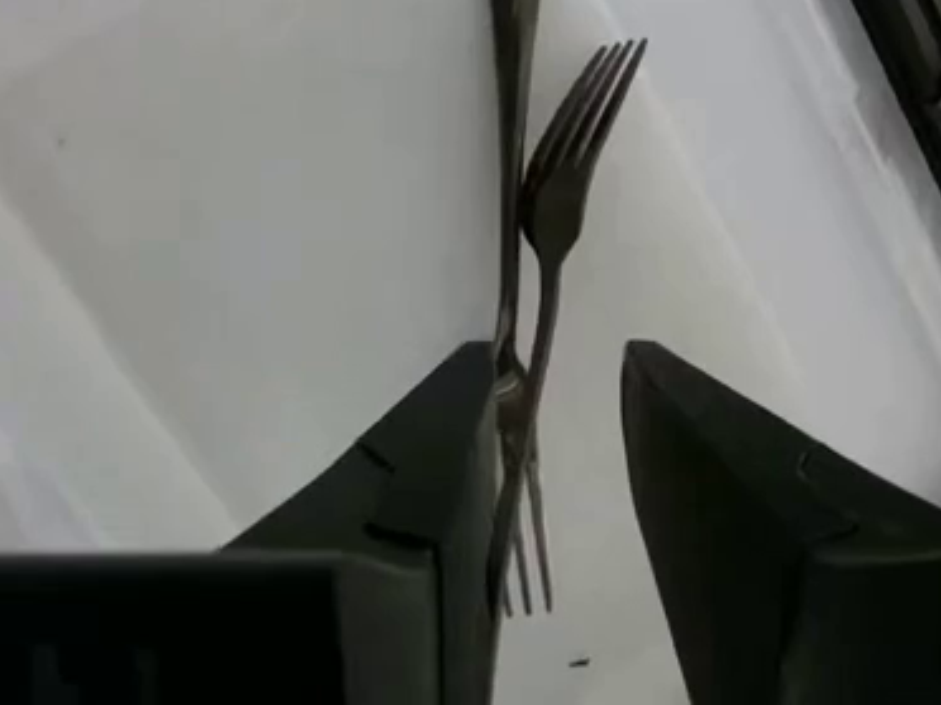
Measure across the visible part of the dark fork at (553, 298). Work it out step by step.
True size ≈ 14.6 cm
Edges: (512, 540), (595, 54)
Size in the image = √((595 − 512)² + (540 − 54)²) = 493 px
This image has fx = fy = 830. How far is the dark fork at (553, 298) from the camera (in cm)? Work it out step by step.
Distance from the camera = focal length × true size ÷ size in the image = 830 × 14.6 ÷ 493 = 24.6 cm
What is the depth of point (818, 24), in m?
0.274
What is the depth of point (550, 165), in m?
0.241
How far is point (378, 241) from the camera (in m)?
0.226
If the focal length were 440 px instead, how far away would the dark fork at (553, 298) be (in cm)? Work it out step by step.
Distance from the camera = focal length × true size ÷ size in the image = 440 × 14.6 ÷ 493 = 13.0 cm
